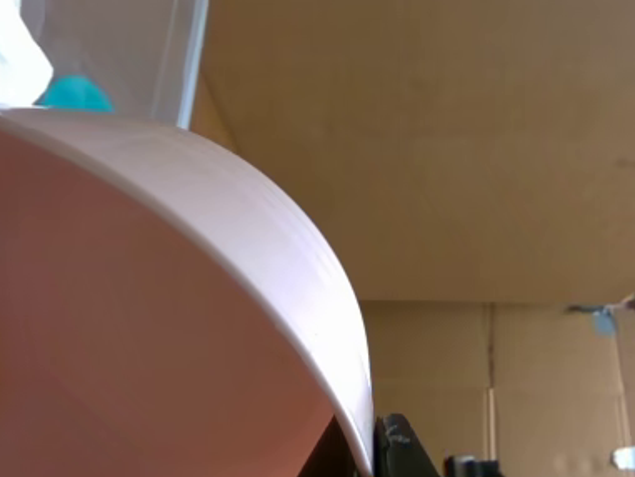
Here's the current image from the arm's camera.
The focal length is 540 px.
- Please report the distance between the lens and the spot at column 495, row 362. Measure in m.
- Approximately 1.201 m.
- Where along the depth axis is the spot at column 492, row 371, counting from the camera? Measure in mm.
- Approximately 1196 mm.
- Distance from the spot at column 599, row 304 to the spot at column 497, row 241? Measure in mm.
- Approximately 397 mm.
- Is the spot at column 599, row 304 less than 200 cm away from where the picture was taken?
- Yes.
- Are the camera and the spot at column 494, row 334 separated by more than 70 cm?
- Yes.
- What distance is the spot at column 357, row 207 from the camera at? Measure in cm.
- Approximately 86.0 cm.
